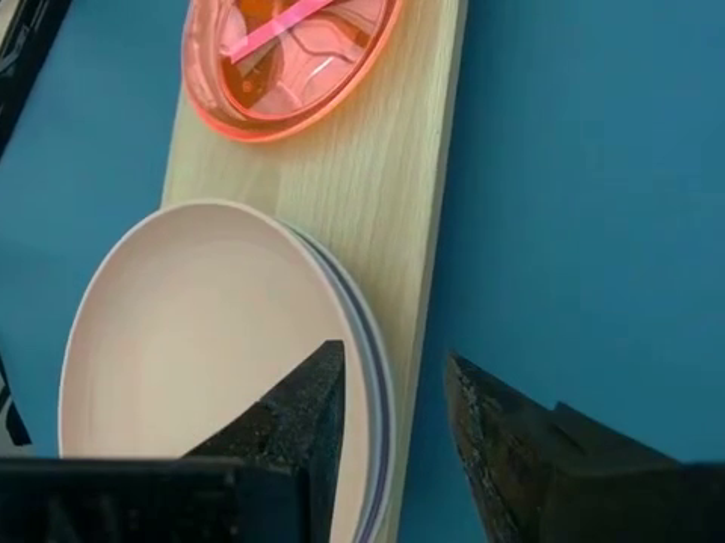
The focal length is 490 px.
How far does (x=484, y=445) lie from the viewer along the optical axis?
0.267 feet

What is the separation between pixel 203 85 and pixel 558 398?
0.267 metres

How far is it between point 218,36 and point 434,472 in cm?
28.8

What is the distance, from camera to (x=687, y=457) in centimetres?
20.3

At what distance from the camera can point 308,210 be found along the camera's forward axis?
262 mm

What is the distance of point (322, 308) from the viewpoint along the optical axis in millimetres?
208

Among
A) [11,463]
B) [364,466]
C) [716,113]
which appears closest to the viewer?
[11,463]

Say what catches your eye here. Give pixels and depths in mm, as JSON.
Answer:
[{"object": "shelf", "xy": [407, 196], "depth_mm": 233}, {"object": "orange-pink plate", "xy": [293, 61], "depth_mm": 272}, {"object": "big salmon plate", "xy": [210, 340], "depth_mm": 248}]

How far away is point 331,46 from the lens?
25.9cm

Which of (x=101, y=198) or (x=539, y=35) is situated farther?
(x=101, y=198)

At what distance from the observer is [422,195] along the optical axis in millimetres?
230

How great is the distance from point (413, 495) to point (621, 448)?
213 mm

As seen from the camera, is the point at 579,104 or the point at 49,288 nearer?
the point at 579,104

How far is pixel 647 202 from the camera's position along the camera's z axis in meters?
0.222

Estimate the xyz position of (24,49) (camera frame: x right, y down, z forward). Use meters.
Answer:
(-0.359, -0.237, 0.500)

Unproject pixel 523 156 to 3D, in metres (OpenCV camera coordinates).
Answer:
(0.081, -0.058, 0.250)

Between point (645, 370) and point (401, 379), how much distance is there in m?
0.105

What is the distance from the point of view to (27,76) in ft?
1.682
